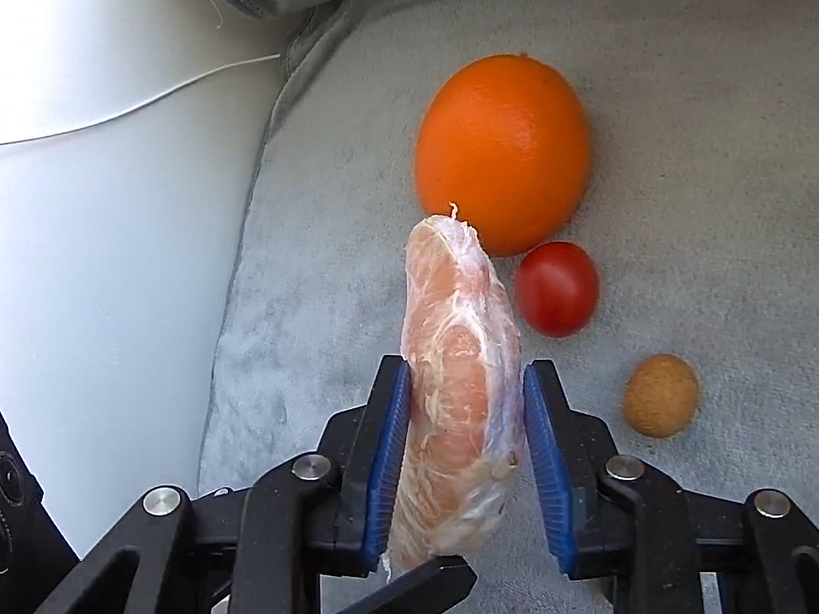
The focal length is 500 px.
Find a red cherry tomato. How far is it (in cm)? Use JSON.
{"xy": [557, 289], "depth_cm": 16.3}
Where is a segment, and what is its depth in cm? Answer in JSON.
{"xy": [459, 376], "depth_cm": 11.0}
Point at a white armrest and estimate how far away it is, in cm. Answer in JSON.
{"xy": [41, 276], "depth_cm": 25.9}
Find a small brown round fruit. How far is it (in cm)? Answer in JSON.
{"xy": [661, 396], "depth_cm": 13.5}
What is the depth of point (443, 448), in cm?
10.7
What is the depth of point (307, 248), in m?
0.300
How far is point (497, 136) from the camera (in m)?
0.157
